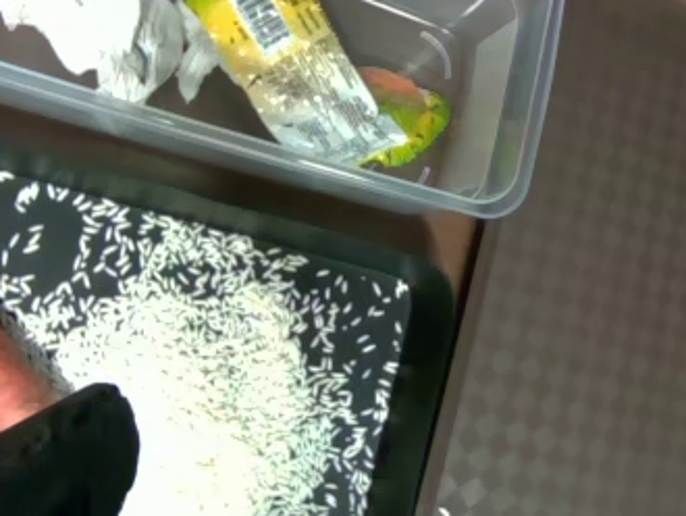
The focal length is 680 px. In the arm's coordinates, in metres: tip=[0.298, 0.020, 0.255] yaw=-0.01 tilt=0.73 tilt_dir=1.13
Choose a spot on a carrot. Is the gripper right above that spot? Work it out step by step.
Carrot: pixel (5, 388)
Spot straight below the gripper: (255, 339)
Error right in the picture ~ -0.104 m
Error up in the picture ~ -0.020 m
Picture right, in the arm's axes = (cos(yaw), sin(yaw)) = (cos(-0.01), sin(-0.01)) = (1.000, -0.010)
Picture up, in the arm's axes = (-sin(yaw), cos(yaw)) = (0.010, 1.000)
Move = error right * picture right + error up * picture up = -0.104 * (1.000, -0.010) + (-0.020) * (0.010, 1.000) = (-0.104, -0.019) m
New position = tip + move = (0.298, 0.020) + (-0.104, -0.019) = (0.194, 0.001) m
Length of the move = sqrt((-0.104)**2 + (-0.019)**2) = 0.106 m
Lined up (within 0.02 m)? 0.106 >= 0.02, so no
